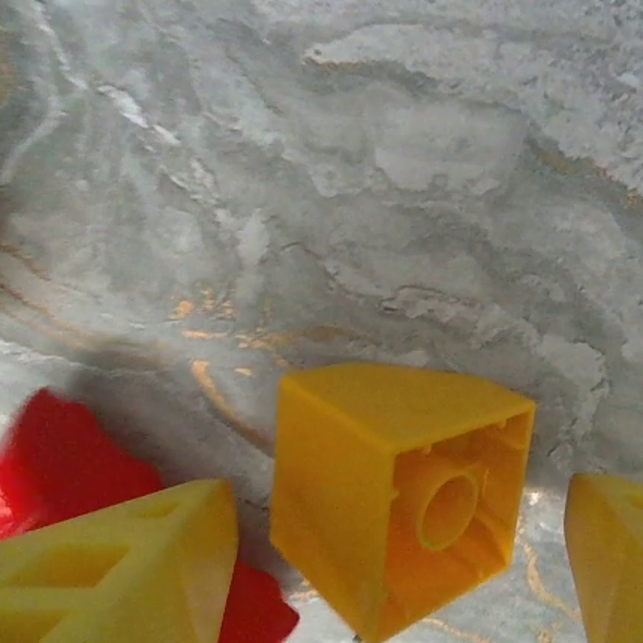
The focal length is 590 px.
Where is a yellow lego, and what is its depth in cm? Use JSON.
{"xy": [366, 492], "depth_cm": 7.8}
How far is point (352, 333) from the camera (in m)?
0.106
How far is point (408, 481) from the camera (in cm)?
8.4
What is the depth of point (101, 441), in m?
0.111
